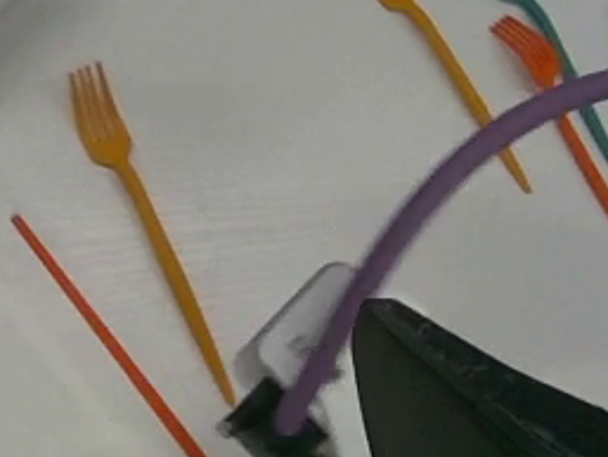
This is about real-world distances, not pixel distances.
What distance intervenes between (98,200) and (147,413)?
10.2cm

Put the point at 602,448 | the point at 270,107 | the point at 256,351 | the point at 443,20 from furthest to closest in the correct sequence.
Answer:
the point at 443,20, the point at 270,107, the point at 256,351, the point at 602,448

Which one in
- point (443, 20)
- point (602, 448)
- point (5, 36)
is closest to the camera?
point (602, 448)

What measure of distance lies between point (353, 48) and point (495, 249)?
5.50 inches

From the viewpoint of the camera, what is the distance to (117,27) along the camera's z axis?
440 millimetres

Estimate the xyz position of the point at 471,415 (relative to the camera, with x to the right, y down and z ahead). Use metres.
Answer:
(0.018, 0.020, 0.105)

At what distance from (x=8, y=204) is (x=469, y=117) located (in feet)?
0.89

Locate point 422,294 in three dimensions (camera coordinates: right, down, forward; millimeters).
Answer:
(61, 35, 517)

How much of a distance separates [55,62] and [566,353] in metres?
0.34

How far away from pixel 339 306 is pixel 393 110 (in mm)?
286

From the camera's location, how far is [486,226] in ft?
1.79

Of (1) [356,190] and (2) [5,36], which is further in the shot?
(1) [356,190]

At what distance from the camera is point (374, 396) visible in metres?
0.14

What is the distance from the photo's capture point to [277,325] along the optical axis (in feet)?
0.81

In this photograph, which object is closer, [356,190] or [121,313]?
[121,313]

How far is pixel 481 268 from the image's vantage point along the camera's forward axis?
21.26 inches

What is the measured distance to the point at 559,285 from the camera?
1.864ft

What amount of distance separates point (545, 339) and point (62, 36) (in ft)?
1.05

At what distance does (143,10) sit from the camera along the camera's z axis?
0.45m

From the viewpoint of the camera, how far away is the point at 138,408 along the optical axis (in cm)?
42.6

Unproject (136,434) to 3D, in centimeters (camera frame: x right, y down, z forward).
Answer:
(-7.8, 9.5, 42.4)

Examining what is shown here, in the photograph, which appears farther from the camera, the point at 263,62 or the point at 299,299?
the point at 263,62

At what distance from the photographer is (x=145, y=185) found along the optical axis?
440mm
